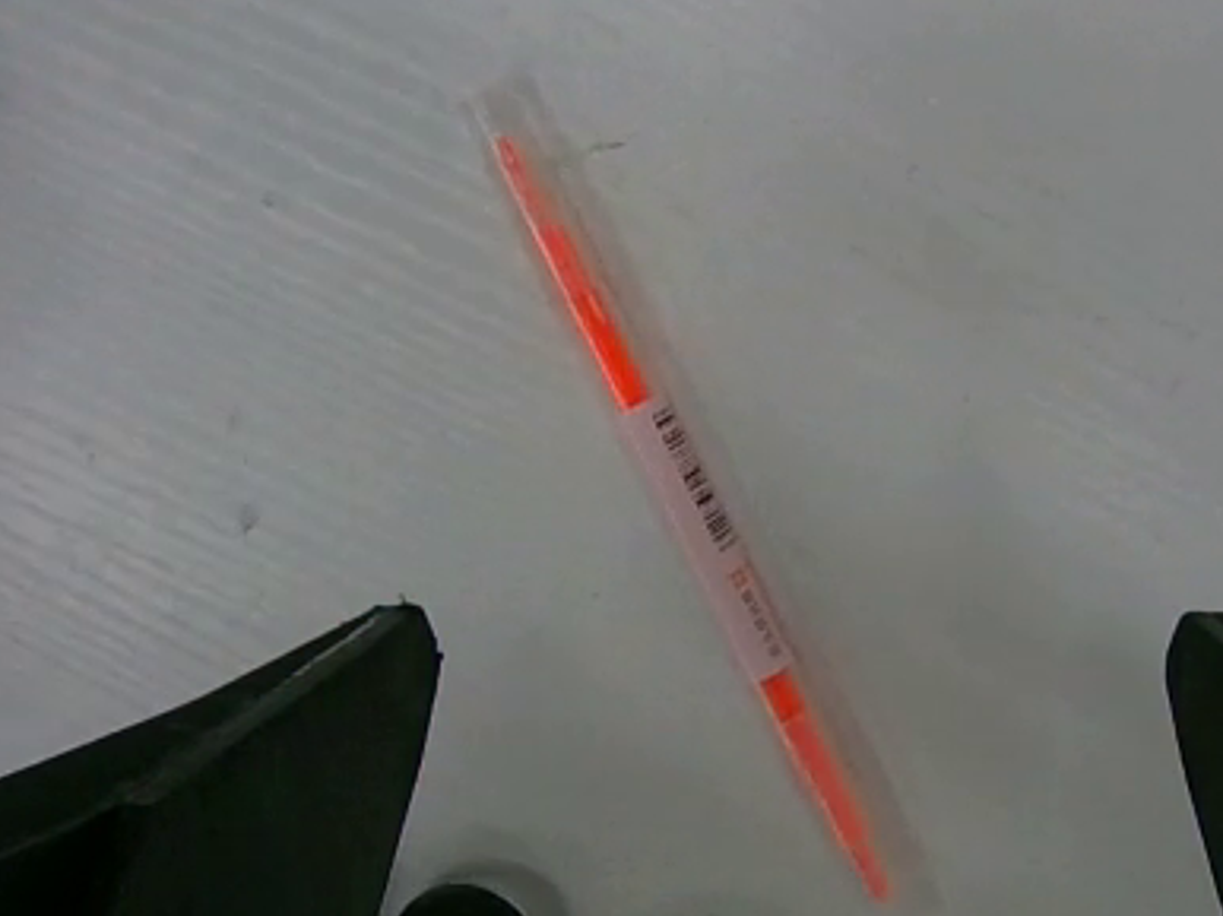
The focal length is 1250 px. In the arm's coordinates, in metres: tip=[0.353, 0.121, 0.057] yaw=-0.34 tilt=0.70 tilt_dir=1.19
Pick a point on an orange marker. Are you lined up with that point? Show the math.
Orange marker: at (654, 426)
Spot straight below the gripper: (787, 535)
Gap right in the image ≈ -0.021 m
Gap up in the image ≈ 0.018 m
Image right, in the arm's axes = (cos(yaw), sin(yaw)) = (cos(-0.34), sin(-0.34)) = (0.943, -0.333)
Image up, in the arm's axes = (-sin(yaw), cos(yaw)) = (0.333, 0.943)
Move = gap right × image right + gap up × image up = -0.021 × (0.943, -0.333) + 0.018 × (0.333, 0.943) = (-0.014, 0.024) m
Target = tip + move = (0.353, 0.121) + (-0.014, 0.024) = (0.339, 0.145) m
Length of the move = √((-0.014)² + 0.024²) = 0.028 m
Lined up (within 0.02 m)? 0.028 ≥ 0.02, so no
